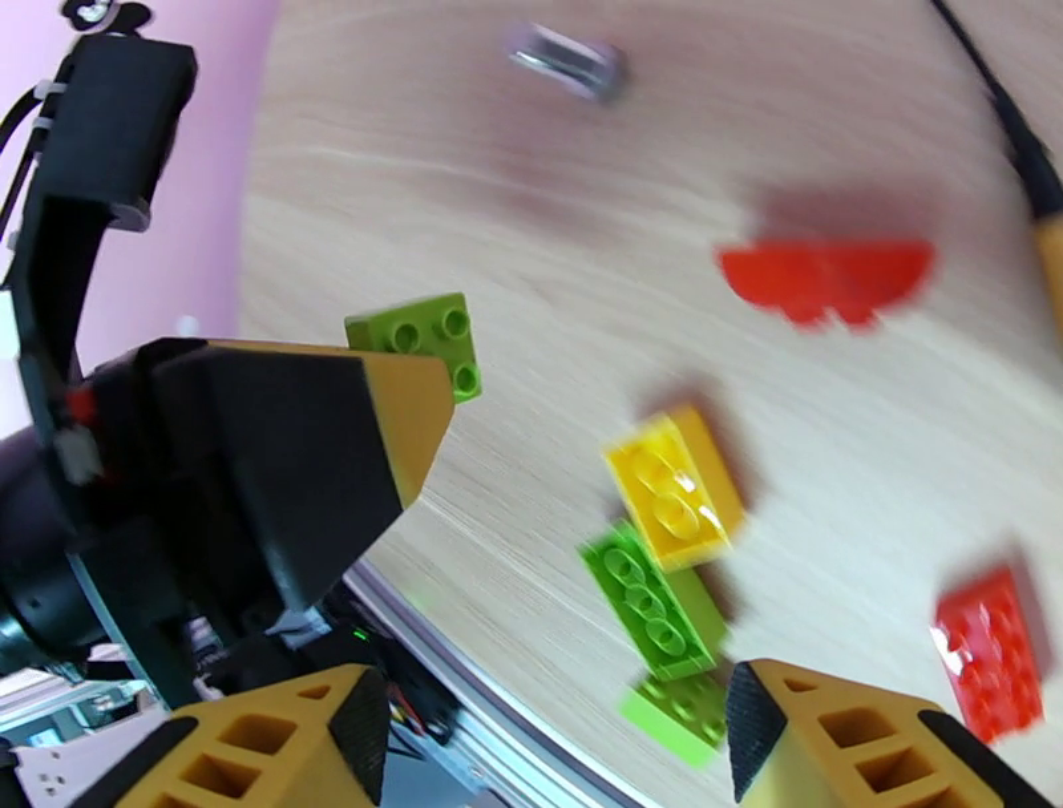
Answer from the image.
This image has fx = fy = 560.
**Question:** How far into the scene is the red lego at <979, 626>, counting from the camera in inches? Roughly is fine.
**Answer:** 5 inches

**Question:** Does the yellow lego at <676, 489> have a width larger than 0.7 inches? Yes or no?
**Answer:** Yes

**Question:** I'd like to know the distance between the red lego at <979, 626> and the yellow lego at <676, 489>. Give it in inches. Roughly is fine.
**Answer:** 5 inches

